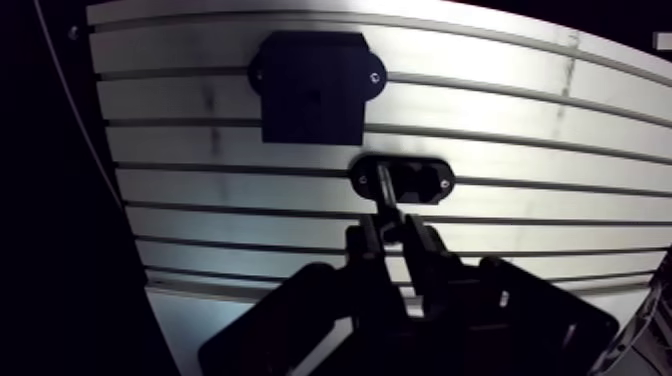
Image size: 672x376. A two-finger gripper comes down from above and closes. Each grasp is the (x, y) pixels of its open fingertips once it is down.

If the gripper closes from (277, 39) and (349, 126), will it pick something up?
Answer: No

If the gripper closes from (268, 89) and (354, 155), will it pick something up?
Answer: No

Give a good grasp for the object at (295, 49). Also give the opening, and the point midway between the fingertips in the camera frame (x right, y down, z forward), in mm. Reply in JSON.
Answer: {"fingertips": [[256, 83], [373, 86]], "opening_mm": 90, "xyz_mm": [-5, -83, 287]}

